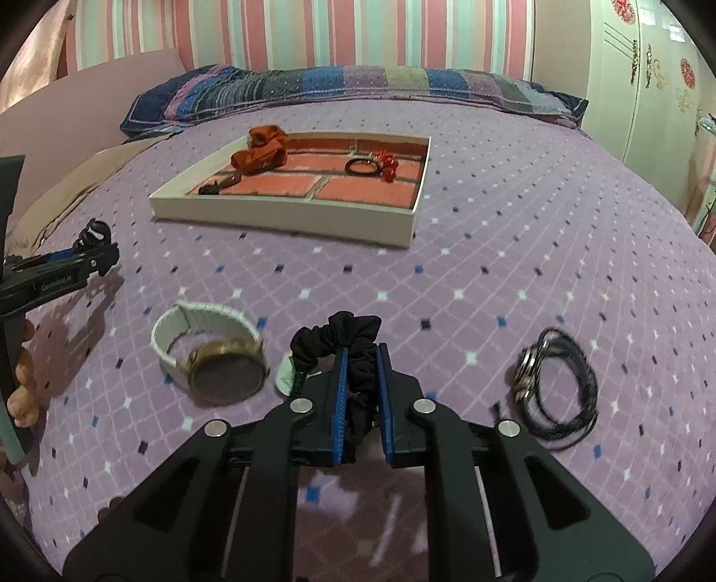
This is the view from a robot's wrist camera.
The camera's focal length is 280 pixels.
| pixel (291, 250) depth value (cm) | 22.5 |
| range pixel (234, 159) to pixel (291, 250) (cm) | 23.3 |
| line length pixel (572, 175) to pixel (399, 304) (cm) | 49.4 |
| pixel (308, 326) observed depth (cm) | 17.0 |
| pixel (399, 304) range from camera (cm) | 18.0 |
